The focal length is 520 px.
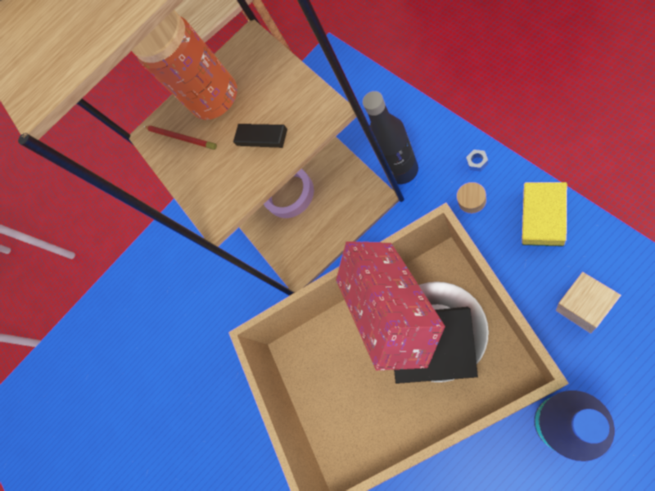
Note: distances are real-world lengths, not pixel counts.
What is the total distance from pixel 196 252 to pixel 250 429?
36.6cm

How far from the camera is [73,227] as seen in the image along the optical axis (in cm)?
225.8

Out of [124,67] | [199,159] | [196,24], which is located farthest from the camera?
[124,67]

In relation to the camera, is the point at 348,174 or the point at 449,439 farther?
the point at 348,174

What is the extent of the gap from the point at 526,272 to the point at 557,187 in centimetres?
14.2

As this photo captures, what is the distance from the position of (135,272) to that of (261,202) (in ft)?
1.720

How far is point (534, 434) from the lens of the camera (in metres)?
0.757

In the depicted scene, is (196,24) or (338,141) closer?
(338,141)

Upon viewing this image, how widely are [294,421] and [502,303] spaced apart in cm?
38.3

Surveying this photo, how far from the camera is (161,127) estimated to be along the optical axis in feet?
2.531

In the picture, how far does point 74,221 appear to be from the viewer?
226.5 cm

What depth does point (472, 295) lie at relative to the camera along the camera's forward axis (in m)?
0.844

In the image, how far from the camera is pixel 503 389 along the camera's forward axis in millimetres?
786

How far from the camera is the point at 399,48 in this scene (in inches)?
78.58

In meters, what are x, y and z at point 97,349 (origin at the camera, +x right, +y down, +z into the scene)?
(-0.469, 0.213, 1.053)

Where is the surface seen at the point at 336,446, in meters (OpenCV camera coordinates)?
(0.015, 0.326, 0.839)

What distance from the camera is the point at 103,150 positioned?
2342mm

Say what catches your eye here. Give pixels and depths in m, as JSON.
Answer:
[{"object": "jar", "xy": [187, 68], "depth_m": 0.643}, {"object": "pencil", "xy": [182, 137], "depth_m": 0.741}, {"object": "block", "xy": [260, 135], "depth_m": 0.689}, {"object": "cube", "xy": [587, 302], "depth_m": 0.736}]
